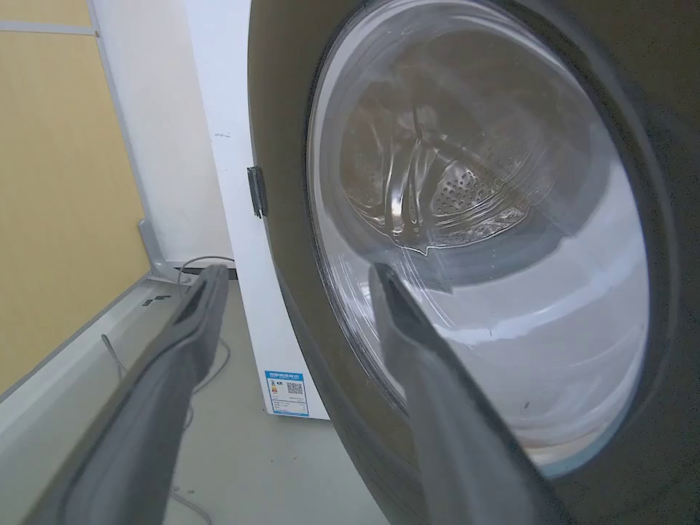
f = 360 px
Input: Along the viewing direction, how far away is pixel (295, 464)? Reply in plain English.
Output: The camera sees pixel (295, 464) at a depth of 23.7 in.
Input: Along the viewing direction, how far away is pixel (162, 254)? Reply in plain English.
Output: The camera sees pixel (162, 254) at a depth of 44.0 in.
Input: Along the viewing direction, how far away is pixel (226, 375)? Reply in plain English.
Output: The camera sees pixel (226, 375) at a depth of 30.9 in.
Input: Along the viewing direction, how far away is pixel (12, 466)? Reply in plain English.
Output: The camera sees pixel (12, 466) at a depth of 23.1 in.
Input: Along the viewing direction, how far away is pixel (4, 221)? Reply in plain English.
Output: The camera sees pixel (4, 221) at a depth of 24.5 in.
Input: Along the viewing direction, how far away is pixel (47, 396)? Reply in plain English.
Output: The camera sees pixel (47, 396) at a depth of 29.2 in.
